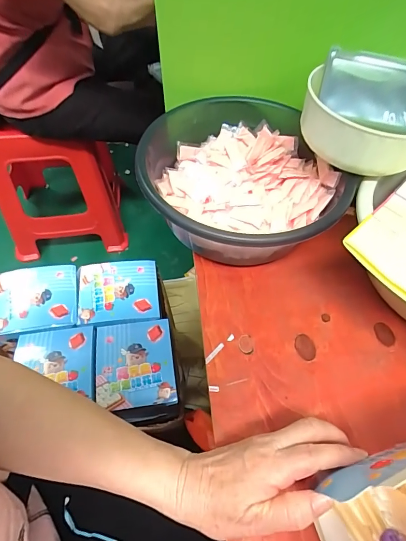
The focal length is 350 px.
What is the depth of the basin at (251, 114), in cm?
46.7
